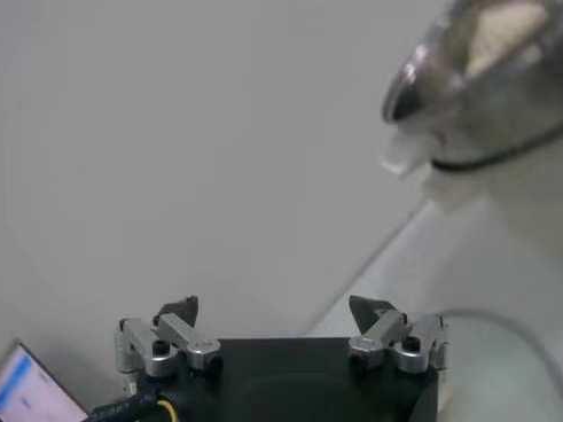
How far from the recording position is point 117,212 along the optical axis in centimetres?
70.0

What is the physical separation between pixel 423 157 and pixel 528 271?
7.30 inches

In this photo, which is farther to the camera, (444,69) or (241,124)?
(241,124)

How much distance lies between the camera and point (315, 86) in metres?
0.655

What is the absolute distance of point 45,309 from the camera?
744 millimetres

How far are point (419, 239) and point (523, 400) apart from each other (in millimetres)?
330

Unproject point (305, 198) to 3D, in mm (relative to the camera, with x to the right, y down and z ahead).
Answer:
(43, -22, 702)

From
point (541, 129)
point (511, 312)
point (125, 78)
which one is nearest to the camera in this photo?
point (541, 129)

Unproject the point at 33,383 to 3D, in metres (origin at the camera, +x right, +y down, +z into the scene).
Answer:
(-0.491, 0.342, 0.702)

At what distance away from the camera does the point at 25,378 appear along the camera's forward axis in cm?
70.4

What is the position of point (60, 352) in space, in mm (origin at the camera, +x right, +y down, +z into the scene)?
(-476, 304, 768)

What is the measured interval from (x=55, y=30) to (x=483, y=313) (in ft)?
2.496

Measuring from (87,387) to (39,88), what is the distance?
2.037ft

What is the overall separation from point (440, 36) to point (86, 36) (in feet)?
1.810

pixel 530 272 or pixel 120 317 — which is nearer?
pixel 530 272

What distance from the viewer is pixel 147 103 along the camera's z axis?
0.654 meters

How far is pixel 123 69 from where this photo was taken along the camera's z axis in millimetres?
638

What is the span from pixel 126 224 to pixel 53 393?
1.201 feet

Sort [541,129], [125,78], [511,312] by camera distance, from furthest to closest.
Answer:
[125,78] → [511,312] → [541,129]

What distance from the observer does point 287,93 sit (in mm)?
657

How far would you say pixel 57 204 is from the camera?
693 mm

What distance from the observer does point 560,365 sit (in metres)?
0.327

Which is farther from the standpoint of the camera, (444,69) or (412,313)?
(412,313)
